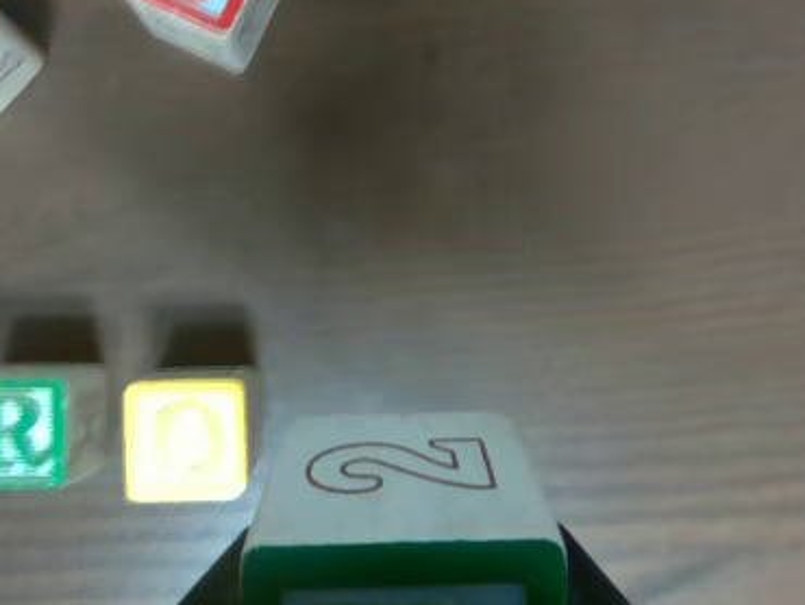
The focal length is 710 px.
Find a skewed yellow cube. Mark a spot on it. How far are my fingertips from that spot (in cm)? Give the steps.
Where the fingertips would meet: pixel (380, 569), depth ≈ 9.5 cm
Skewed yellow cube: pixel (181, 412), depth ≈ 17.7 cm
Ahead = object depth - fingertip depth = 17.7 - 9.5 = 8.2 cm
Right of the fingertips ≈ -5.1 cm
Down from the fingertips ≈ -1.0 cm
Straight-line distance = √(ahead² + right² + down²) = √(8.2² + (-5.1)² + (-1.0)²) = 9.7 cm
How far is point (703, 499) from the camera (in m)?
0.219
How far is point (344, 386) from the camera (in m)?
0.210
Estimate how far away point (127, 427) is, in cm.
17.7
